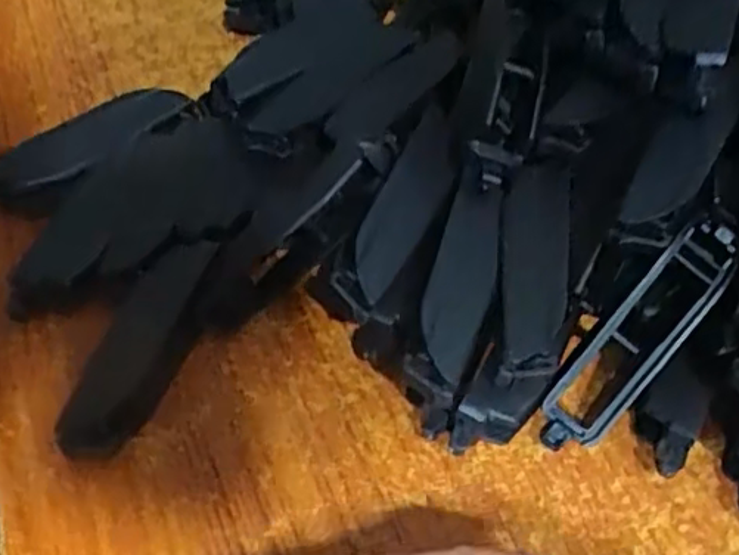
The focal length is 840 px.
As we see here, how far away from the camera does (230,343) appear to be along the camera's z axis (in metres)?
0.25

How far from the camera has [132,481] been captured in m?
0.22

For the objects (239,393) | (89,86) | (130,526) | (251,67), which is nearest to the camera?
(130,526)

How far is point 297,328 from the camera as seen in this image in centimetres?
25.3

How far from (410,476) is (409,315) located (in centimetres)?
4.3

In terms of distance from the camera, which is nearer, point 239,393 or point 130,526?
point 130,526

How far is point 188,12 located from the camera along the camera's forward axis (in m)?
0.34

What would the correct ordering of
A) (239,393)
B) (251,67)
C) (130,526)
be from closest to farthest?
(130,526), (239,393), (251,67)

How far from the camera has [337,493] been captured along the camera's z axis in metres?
0.22

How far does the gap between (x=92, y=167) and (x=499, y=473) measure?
157 millimetres

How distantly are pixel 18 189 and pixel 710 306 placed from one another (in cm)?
21.0

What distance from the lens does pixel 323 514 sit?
0.22 meters

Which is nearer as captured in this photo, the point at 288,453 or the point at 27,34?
the point at 288,453

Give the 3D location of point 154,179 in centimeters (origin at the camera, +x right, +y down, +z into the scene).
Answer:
(-6.8, -3.1, 26.8)

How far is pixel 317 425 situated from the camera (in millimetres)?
234

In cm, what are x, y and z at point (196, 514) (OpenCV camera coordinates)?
(-4.5, 6.1, 21.9)

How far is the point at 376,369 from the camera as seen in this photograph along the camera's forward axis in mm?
242

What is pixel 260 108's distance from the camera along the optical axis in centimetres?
26.1

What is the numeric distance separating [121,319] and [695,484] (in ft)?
0.55

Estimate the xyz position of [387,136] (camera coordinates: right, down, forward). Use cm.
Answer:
(0.5, -4.2, 25.1)

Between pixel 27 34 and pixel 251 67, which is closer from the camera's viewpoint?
pixel 251 67

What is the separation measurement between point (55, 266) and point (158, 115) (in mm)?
66

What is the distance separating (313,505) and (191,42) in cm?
19.0
